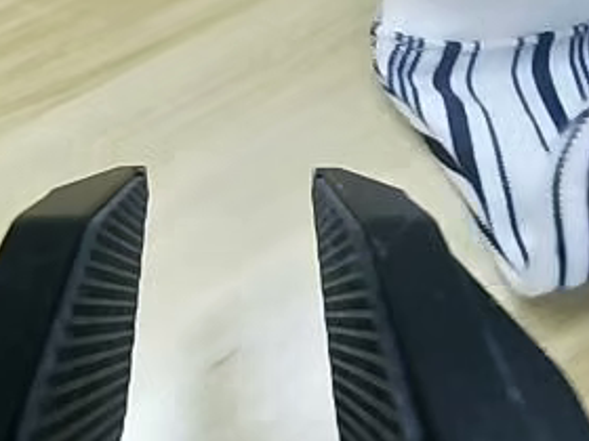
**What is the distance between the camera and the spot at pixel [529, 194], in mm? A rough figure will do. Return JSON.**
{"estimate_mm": 118}

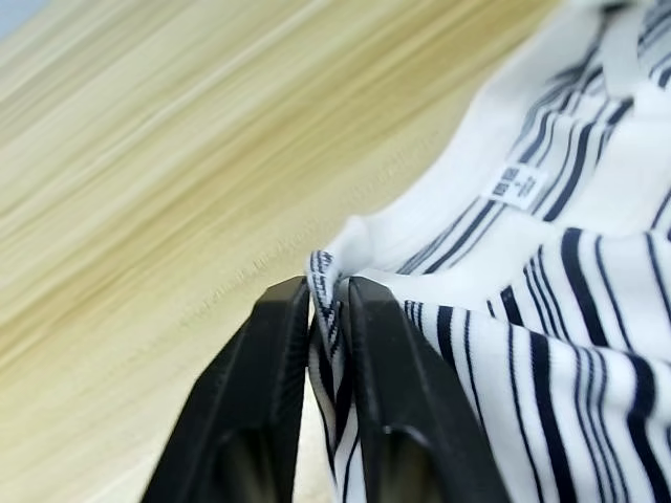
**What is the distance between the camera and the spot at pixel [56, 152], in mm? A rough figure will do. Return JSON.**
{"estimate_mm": 253}

